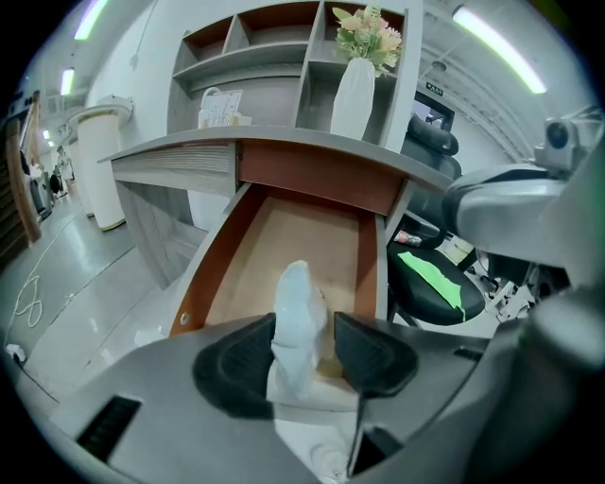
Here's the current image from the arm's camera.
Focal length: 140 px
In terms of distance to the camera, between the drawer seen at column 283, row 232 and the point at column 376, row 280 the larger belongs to the drawer seen at column 283, row 232.
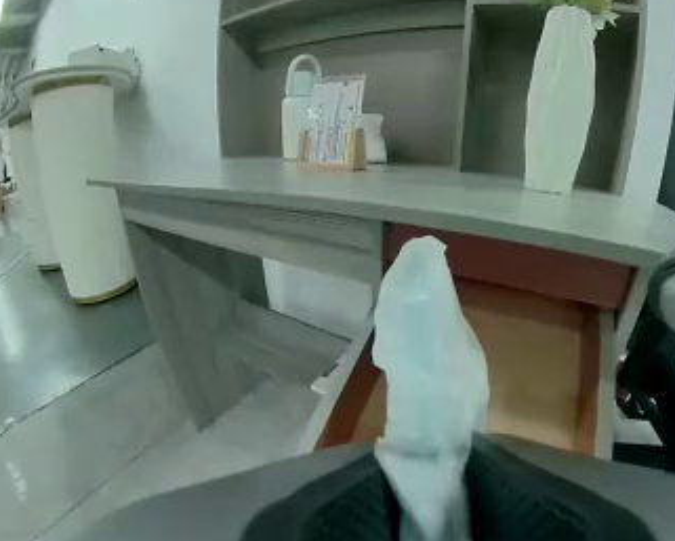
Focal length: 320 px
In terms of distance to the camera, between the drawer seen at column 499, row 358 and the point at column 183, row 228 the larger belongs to the point at column 183, row 228.
